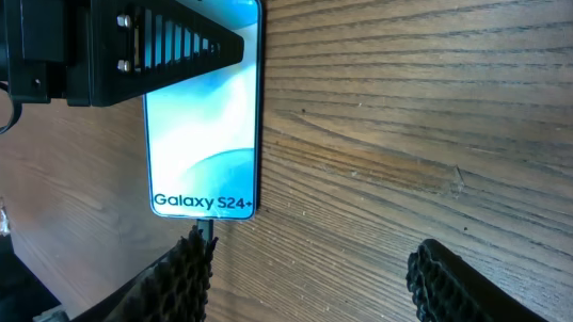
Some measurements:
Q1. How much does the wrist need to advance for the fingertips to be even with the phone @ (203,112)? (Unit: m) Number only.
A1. 0.145

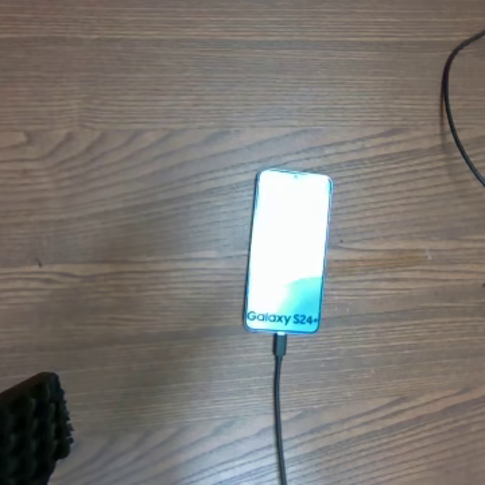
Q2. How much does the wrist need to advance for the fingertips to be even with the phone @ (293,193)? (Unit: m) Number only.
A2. 0.342

